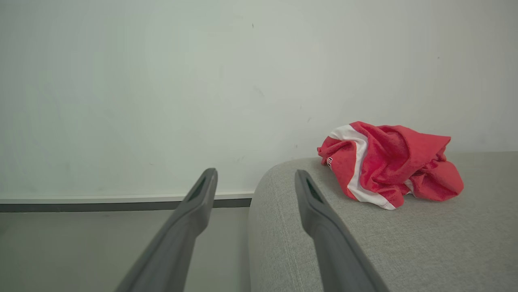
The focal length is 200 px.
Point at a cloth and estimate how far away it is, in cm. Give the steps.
Pixel: (385, 159)
Edge pixels: (386, 209), (394, 125)
Size in the image = √((394 - 386)² + (209 - 125)²) = 84 px
Physical size ≈ 11.1 cm
Depth = focal length · physical size / size in the image = 200 · 11.1 / 84 = 26.4 cm
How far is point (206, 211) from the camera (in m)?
0.087
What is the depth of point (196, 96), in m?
0.559
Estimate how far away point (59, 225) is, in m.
0.654
